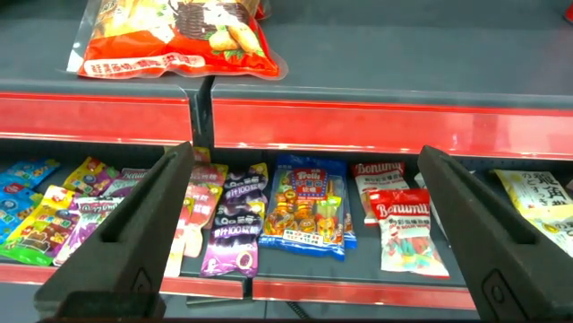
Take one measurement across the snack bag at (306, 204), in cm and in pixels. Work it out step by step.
True size ~ 12.2 cm
Edge pixels: (271, 199), (343, 211)
Apparent size = sqrt((343 - 271)**2 + (211 - 199)**2) = 73 px
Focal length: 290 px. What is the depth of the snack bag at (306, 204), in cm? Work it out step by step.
Distance = focal length * true size / apparent size = 290 * 12.2 / 73 = 48.5 cm
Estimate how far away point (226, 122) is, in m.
0.245
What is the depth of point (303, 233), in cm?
46.2
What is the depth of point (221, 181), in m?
0.525
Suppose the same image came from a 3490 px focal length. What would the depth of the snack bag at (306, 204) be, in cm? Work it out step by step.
Distance = focal length * true size / apparent size = 3490 * 12.2 / 73 = 583.3 cm
